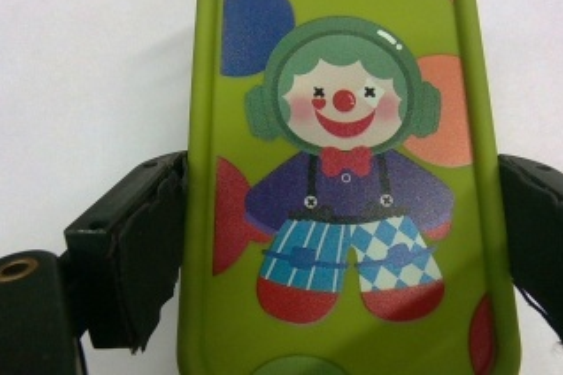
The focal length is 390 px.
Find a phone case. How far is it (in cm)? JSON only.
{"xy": [347, 278], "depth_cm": 8.1}
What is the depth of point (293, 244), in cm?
8.3
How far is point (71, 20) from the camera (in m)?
0.199
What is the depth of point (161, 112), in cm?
17.5
